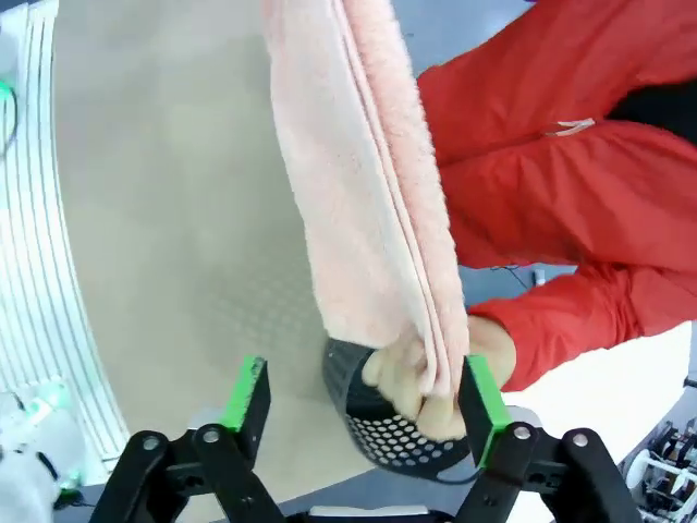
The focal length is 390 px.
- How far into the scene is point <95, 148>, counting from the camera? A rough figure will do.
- Its depth is about 51 cm.
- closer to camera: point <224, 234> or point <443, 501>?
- That's point <224, 234>.
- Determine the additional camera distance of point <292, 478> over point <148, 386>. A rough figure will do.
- By about 9 cm.
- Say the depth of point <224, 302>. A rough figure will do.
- About 60 cm from the camera.
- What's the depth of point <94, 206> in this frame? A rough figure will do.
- 52 cm.
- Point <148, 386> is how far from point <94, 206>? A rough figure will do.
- My estimate is 30 cm.
